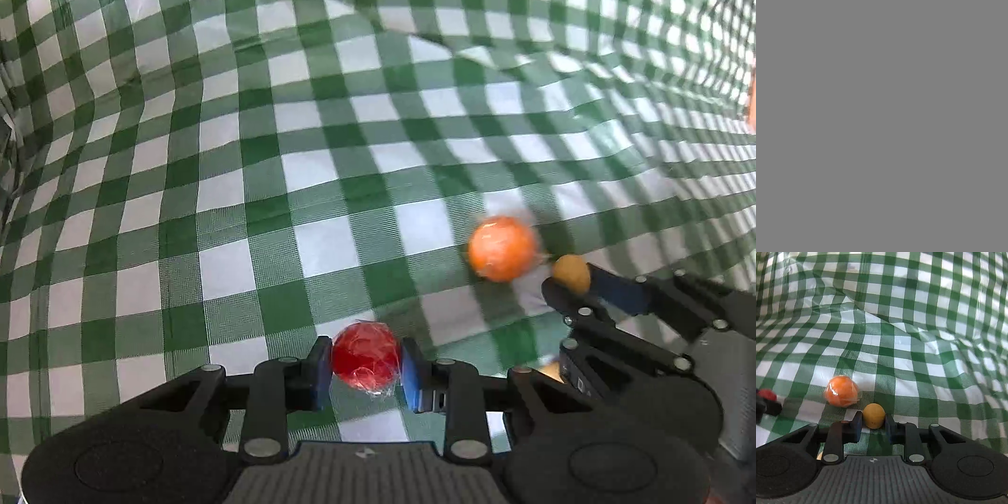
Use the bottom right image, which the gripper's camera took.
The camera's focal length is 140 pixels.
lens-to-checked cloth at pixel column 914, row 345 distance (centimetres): 27
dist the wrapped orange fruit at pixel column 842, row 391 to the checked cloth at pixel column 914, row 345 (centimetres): 18
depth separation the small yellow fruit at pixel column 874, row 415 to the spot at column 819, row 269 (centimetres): 14
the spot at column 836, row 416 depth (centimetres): 15
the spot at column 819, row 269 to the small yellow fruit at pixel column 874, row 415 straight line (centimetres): 37
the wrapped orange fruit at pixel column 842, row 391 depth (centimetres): 15
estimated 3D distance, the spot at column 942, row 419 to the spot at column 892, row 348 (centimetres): 16
